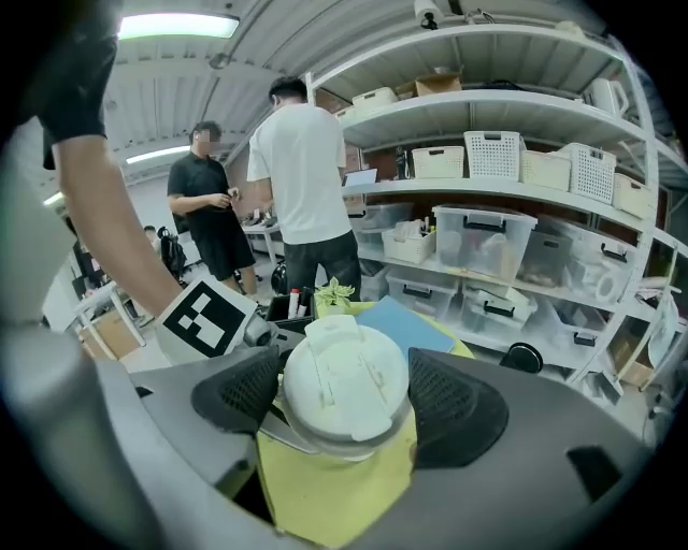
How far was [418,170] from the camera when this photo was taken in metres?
0.680

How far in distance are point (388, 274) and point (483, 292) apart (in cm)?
55.3

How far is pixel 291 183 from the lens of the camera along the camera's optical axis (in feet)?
2.018

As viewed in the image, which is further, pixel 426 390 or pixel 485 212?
pixel 485 212

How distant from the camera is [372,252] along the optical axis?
40.06 inches

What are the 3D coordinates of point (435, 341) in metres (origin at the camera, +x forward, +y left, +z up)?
(0.298, -0.192, -0.148)

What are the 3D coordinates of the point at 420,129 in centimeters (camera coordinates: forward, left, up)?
(82.9, -51.9, 95.1)

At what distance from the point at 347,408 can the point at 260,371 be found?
0.154 ft

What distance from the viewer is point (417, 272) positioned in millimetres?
962

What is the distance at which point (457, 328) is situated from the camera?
2.817 feet

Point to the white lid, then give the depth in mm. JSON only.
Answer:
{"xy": [344, 387], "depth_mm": 74}

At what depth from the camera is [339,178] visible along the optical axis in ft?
2.258

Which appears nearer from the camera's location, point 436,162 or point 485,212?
point 485,212

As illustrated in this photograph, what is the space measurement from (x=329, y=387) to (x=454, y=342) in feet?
1.088

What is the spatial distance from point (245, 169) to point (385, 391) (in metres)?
4.101

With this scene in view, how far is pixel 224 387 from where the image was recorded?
0.150ft

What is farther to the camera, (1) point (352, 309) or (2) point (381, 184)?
(2) point (381, 184)

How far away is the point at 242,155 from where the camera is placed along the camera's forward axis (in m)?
2.723
